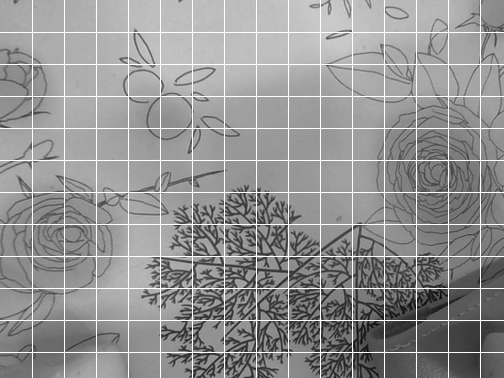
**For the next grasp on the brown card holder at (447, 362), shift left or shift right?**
right

